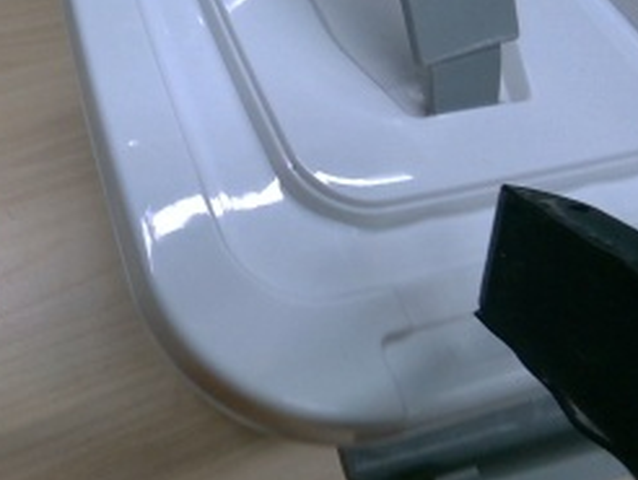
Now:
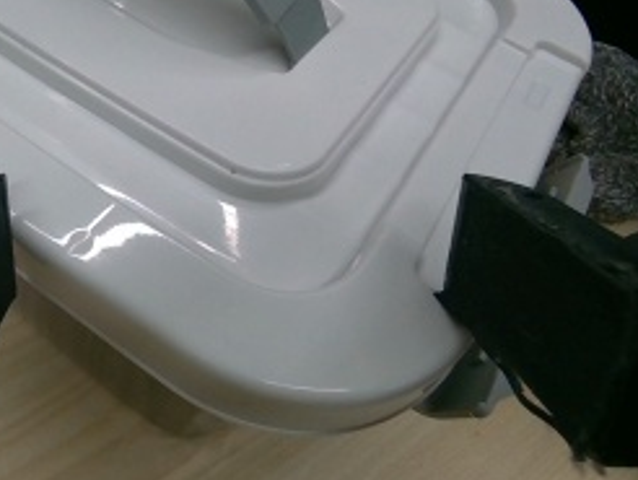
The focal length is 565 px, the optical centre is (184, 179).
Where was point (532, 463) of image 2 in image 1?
out of view
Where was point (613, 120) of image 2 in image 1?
out of view
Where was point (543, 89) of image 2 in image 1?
out of view
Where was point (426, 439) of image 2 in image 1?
out of view
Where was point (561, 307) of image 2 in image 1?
on the gripper
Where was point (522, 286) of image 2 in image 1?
on the gripper
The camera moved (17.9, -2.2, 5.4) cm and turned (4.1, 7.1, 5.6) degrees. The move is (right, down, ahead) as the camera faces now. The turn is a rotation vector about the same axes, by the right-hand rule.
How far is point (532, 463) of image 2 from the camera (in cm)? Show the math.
Same point in image 1: out of view, so can't triangulate
Estimated depth ≈ 21.5 cm
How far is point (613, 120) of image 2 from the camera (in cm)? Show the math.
Same point in image 1: out of view, so can't triangulate
Estimated depth ≈ 29.0 cm
